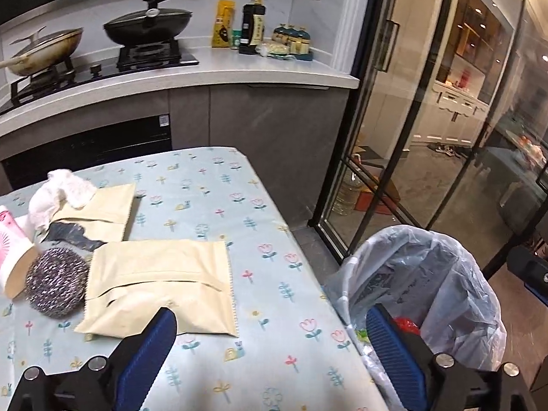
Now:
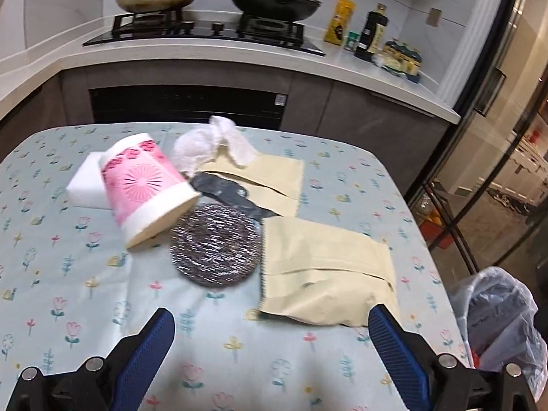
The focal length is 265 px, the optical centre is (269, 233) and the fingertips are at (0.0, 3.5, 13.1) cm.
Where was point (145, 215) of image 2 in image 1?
[4, 273]
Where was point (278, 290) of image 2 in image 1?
[95, 311]
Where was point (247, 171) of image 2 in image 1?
[84, 210]
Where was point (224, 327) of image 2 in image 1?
[70, 350]
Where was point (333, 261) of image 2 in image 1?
[137, 275]
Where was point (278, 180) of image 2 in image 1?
[108, 210]
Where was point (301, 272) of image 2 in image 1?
[109, 292]
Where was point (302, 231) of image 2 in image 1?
[116, 254]
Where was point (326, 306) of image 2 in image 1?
[124, 320]
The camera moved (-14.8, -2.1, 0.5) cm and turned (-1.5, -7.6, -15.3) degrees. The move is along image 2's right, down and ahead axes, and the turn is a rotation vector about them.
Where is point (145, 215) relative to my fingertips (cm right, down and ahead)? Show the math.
In image 1: (4, 273)
Lens distortion: too large to triangulate
Depth by eye ≈ 19.3 cm
Right of the camera ≈ -9.8 cm
Down from the camera ≈ -1.4 cm
Offset = (right, down, depth) − fingertips = (-9.8, -1.4, 19.3) − (0.0, 3.5, 13.1) = (-9.8, -4.9, 6.2) cm
Would closing now pinch that exact spot? no
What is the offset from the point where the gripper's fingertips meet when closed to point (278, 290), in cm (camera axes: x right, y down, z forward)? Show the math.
In image 1: (95, 311)
Lens distortion: too large to triangulate
Depth by eye ≈ 20.6 cm
Right of the camera = (x − centre x) × depth ÷ focal length = (278 − 269) × 20.6 ÷ 265 = 0.7 cm
Down from the camera = (y − centre y) × depth ÷ focal length = (290 − 233) × 20.6 ÷ 265 = 4.4 cm
Offset = (right, down, depth) − fingertips = (0.7, 4.4, 20.6) − (0.0, 3.5, 13.1) = (0.7, 0.9, 7.5) cm
Would closing now pinch that exact spot? no
